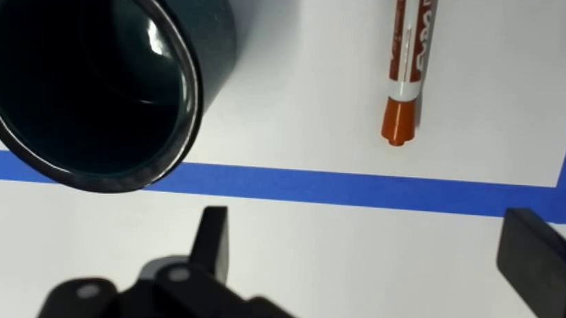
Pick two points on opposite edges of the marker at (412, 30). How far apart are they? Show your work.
True span: about 1.9 cm
Edges: (393, 27), (431, 33)
Apparent span = sqrt((431 - 393)^2 + (33 - 27)^2) = 38 px
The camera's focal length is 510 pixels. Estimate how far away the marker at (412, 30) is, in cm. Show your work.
Depth = focal length * true span / apparent span = 510 * 1.9 / 38 = 25.5 cm
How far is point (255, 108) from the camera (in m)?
0.301
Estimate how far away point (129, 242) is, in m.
0.364
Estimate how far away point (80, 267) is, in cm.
38.2
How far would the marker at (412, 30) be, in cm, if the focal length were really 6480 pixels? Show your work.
Depth = focal length * true span / apparent span = 6480 * 1.9 / 38 = 324.0 cm
